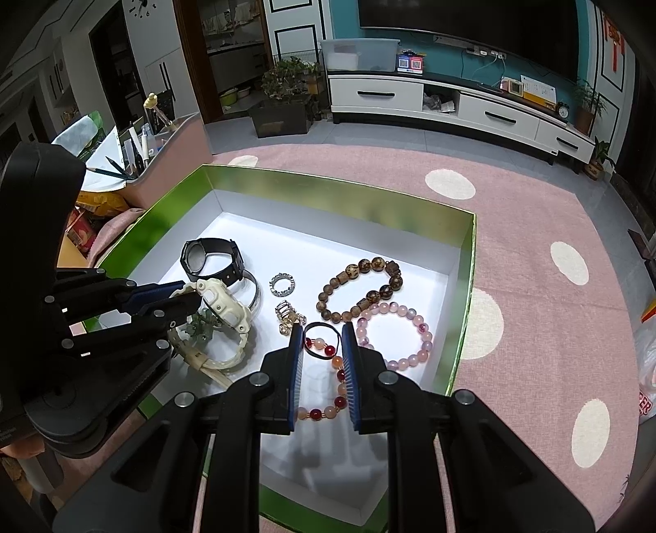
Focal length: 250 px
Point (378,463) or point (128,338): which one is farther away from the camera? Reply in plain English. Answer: Point (378,463) is the more distant one.
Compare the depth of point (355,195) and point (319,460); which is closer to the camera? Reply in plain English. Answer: Point (319,460), by the look of it.
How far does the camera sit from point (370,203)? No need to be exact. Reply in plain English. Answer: I'd estimate 191 millimetres.
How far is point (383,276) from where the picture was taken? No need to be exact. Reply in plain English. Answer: 215 millimetres or so.
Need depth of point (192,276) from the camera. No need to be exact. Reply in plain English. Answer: I'd say 208 millimetres.
